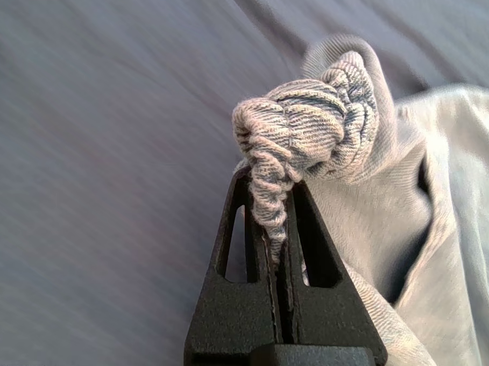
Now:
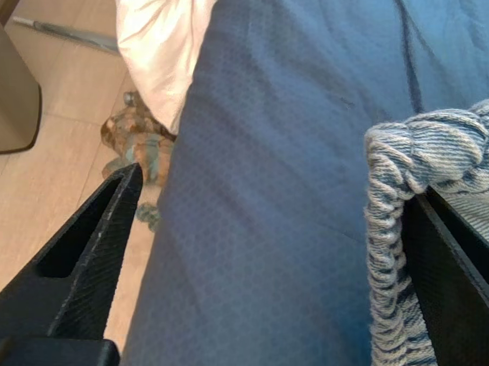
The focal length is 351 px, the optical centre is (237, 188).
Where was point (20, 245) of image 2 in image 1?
out of view
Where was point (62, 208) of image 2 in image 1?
out of view
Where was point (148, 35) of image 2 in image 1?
out of view
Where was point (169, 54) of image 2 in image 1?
out of view
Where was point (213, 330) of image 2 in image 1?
out of view
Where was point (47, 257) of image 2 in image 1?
on the gripper
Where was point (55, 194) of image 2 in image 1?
out of view
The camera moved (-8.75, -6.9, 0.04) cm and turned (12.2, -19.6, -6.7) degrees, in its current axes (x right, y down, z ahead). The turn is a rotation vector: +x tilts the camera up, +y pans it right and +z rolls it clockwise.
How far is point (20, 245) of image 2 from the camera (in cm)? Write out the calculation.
Same point in image 1: out of view, so can't triangulate
Depth by eye ≈ 84.7 cm
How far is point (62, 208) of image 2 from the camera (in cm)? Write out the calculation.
Same point in image 1: out of view, so can't triangulate
Depth by eye ≈ 88.9 cm
